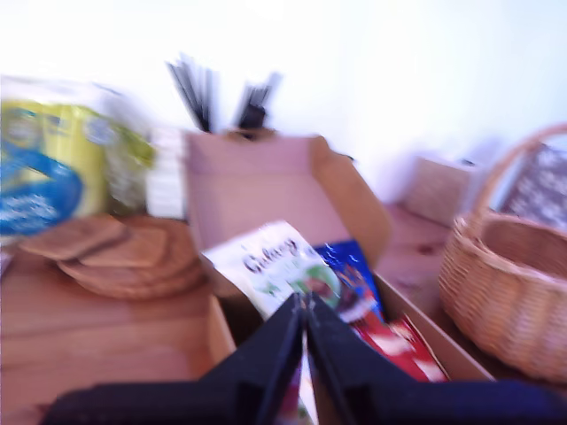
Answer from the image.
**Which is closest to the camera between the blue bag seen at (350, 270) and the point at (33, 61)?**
the blue bag seen at (350, 270)

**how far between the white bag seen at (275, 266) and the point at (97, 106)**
0.334 m

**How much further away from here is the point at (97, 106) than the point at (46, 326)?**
0.099 m

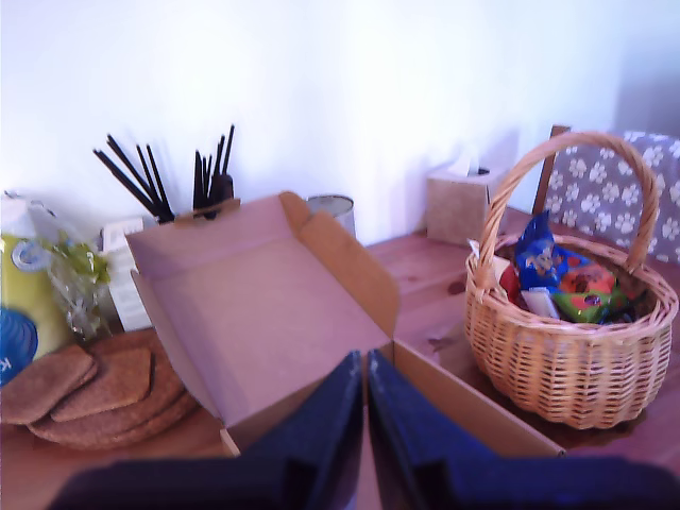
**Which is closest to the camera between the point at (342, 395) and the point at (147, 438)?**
the point at (342, 395)

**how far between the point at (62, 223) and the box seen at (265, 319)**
0.287 m

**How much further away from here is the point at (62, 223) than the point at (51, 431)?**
0.091 m

